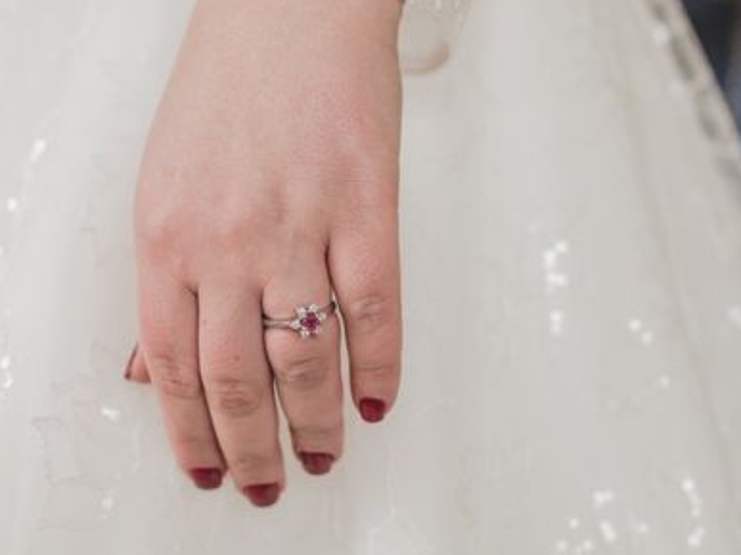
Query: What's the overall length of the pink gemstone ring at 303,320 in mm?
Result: 20 mm
